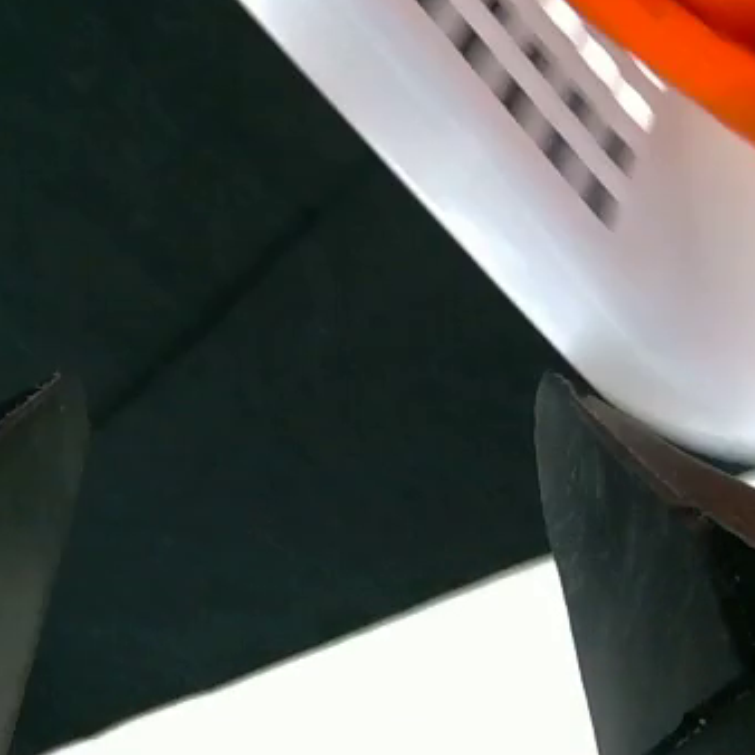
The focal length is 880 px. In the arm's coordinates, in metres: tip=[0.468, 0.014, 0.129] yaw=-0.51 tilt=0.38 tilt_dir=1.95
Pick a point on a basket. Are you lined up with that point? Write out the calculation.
Basket: at (497, 92)
Where the gripper would land: (445, 121)
Gap right in the picture ≈ 0.013 m
Gap up in the picture ≈ 0.010 m
Picture right, in the arm's axes = (cos(yaw), sin(yaw)) = (cos(-0.51), sin(-0.51)) = (0.873, -0.488)
Picture up, in the arm's axes = (-sin(yaw), cos(yaw)) = (0.488, 0.873)
Move = gap right * picture right + gap up * picture up = 0.013 * (0.873, -0.488) + 0.010 * (0.488, 0.873) = (0.016, 0.002) m
Target = tip + move = (0.468, 0.014) + (0.016, 0.002) = (0.484, 0.016) m
Length of the move = sqrt(0.016^2 + 0.002^2) = 0.016 m
Lined up (within 0.02 m)? 0.016 < 0.02, so yes
